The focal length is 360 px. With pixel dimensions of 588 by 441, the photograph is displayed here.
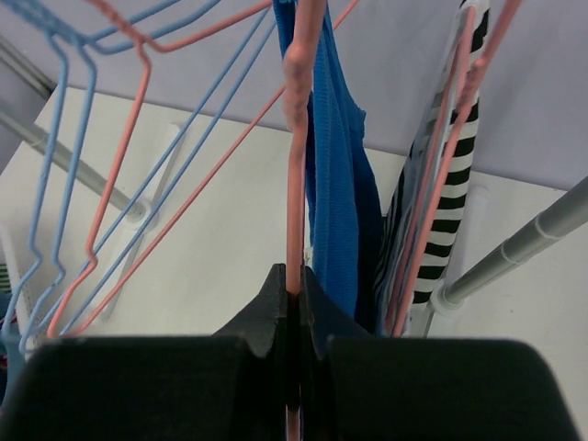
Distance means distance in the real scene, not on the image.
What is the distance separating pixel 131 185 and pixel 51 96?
0.318m

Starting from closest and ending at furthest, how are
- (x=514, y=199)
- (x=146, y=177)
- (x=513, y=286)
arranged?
(x=513, y=286)
(x=514, y=199)
(x=146, y=177)

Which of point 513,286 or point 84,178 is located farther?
point 513,286

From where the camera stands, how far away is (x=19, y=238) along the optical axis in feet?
2.109

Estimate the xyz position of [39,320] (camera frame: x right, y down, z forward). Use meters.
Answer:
(-0.424, 0.157, 0.583)

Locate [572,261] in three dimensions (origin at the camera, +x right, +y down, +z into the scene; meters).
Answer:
(0.410, 0.055, 0.529)

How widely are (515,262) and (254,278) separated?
14.87 inches

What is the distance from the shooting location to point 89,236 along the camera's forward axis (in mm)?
613

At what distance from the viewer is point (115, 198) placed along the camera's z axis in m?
0.539

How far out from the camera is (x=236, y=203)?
622 mm

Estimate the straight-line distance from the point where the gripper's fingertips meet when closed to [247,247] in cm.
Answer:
45.1

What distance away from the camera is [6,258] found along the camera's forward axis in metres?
0.515

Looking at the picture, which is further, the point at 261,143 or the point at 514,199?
the point at 261,143

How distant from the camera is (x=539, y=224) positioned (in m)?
0.242

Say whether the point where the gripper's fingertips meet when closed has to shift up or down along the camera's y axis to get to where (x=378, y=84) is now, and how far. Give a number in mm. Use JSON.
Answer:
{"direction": "up", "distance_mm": 208}

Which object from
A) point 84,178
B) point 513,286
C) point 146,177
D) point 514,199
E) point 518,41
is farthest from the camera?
point 146,177

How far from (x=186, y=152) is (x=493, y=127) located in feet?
1.669

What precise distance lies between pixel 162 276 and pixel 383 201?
385mm

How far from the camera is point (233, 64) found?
0.535 m

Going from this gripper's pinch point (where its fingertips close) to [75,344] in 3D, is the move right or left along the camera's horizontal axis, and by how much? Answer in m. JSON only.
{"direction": "left", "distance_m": 0.019}

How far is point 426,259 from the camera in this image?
477 mm

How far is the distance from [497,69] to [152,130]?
23.03 inches

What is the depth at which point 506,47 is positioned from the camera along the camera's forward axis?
377mm

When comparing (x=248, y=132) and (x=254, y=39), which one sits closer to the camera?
(x=254, y=39)

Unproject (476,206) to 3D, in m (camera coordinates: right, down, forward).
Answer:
(0.279, -0.028, 0.559)

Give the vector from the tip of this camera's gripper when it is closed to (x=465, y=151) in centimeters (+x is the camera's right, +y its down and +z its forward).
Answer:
(16.9, -9.3, 20.8)

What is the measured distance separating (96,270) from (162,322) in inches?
6.10
